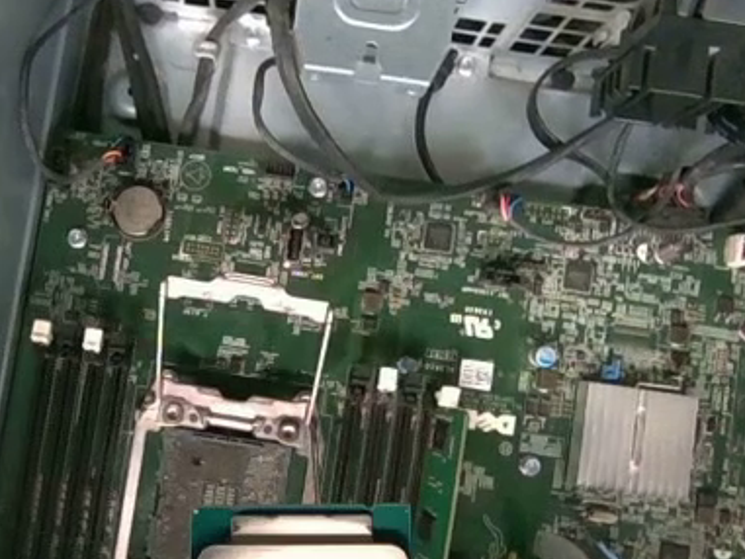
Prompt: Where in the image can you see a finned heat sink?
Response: (x=634, y=440)

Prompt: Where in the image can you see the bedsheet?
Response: Bedsheet not found

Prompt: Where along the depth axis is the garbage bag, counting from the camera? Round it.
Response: Not in view

